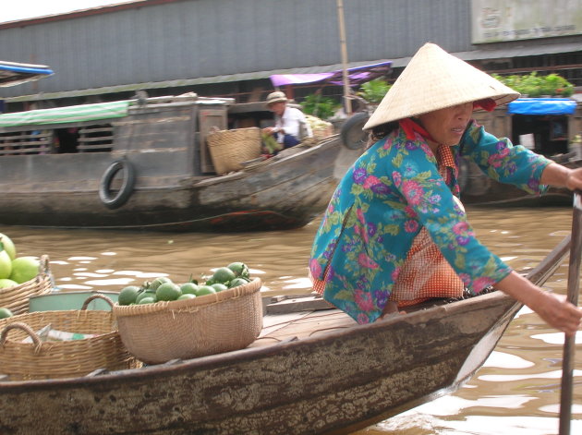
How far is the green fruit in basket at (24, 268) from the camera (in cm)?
356.6
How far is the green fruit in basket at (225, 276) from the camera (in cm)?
258.2
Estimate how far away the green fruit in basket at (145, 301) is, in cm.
242.4
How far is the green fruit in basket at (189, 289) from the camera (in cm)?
246.3
